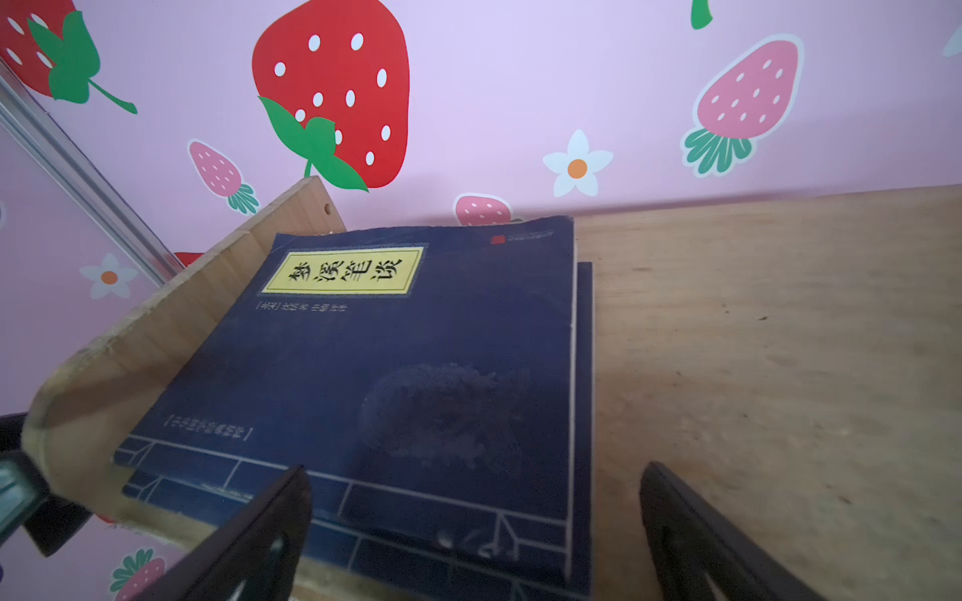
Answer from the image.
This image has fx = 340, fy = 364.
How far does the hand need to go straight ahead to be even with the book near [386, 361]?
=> 2.4 inches more.
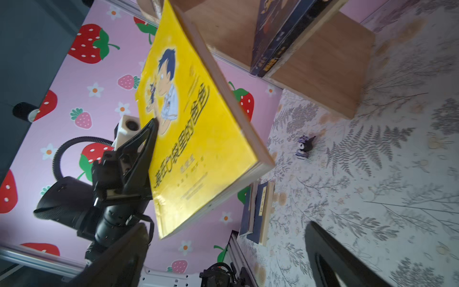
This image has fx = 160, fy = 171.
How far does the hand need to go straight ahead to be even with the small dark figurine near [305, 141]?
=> 12.4 inches more.
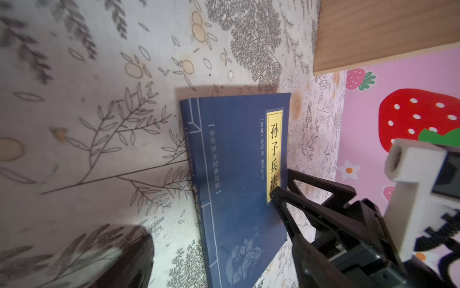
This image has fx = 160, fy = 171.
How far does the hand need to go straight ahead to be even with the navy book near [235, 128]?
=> 2.3 inches more.
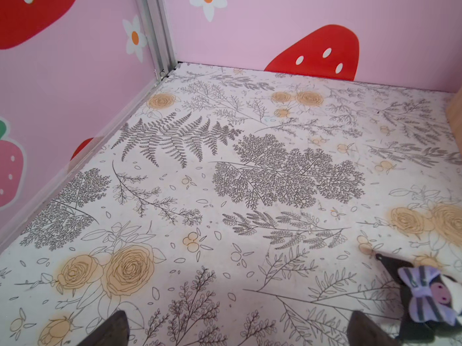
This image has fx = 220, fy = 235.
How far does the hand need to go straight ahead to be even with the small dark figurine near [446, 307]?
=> 0.9 inches more.
